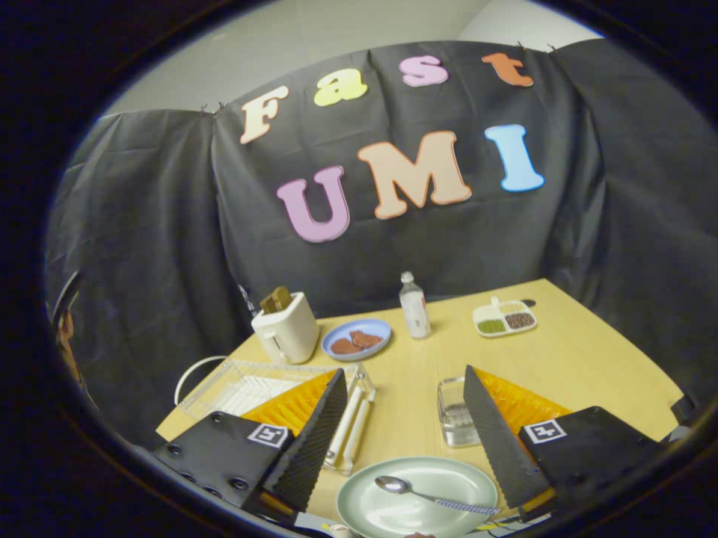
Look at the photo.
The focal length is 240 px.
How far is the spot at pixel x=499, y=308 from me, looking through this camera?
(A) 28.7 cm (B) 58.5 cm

(B) 58.5 cm

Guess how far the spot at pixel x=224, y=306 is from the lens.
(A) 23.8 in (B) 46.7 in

(B) 46.7 in

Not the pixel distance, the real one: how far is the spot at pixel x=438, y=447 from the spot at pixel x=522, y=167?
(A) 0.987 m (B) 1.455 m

(A) 0.987 m

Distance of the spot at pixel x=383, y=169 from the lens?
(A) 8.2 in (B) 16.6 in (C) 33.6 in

(C) 33.6 in

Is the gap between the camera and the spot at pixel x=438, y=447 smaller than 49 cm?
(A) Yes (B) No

(A) Yes

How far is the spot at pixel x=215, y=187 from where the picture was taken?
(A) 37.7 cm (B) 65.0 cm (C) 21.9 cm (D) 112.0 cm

(D) 112.0 cm

